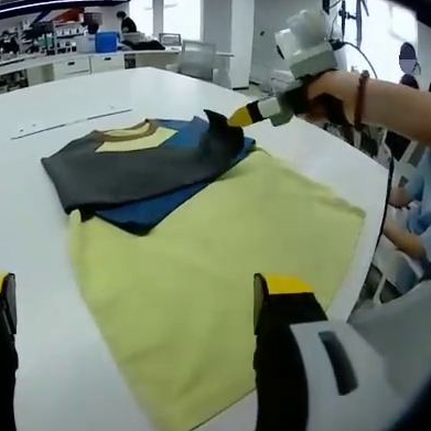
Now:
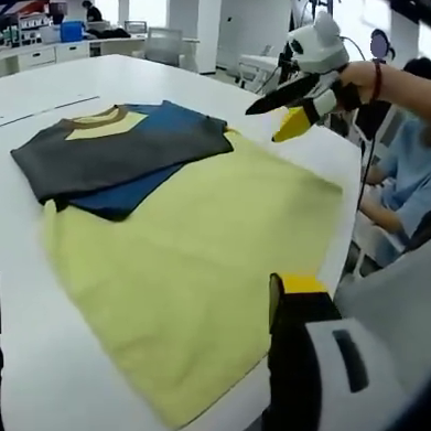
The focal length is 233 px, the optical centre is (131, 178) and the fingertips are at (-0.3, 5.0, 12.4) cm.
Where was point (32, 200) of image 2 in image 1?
[59, 209]
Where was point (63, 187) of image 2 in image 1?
[89, 199]
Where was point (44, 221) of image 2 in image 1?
[69, 230]
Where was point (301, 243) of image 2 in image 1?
[318, 264]
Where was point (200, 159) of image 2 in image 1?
[225, 177]
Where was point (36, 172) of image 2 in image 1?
[65, 182]
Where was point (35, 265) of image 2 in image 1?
[57, 272]
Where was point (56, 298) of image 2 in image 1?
[75, 305]
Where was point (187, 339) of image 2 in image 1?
[194, 352]
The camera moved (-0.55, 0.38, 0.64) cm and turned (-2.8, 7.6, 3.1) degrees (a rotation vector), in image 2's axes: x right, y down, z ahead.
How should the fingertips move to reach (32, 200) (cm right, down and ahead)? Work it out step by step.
Match in image 1: (59, 209)
Lens distortion: small
With the camera's turn undone = (59, 209) rotated by (2.8, -7.6, -3.1) degrees = (26, 204)
Shift in x = 26 - 32 = -6 px, too small to triangulate
Depth: about 24.9 cm
Right of the camera: about -11.4 cm
Down from the camera: about 2.5 cm
From the fingertips = (right, down, depth) - fingertips = (-11.4, 2.5, 24.9) - (-0.3, 5.0, 12.4) = (-11.1, -2.5, 12.5) cm
Would the fingertips close on that exact spot? no
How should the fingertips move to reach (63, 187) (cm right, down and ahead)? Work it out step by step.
Match in image 1: (89, 199)
Lens distortion: small
With the camera's turn undone = (89, 199) rotated by (2.8, -7.6, -3.1) degrees = (57, 191)
Shift in x = 57 - 63 = -6 px, too small to triangulate
Depth: about 24.8 cm
Right of the camera: about -7.5 cm
Down from the camera: about 1.1 cm
From the fingertips = (right, down, depth) - fingertips = (-7.5, 1.1, 24.8) - (-0.3, 5.0, 12.4) = (-7.2, -3.9, 12.4) cm
Would the fingertips close on that exact spot? no
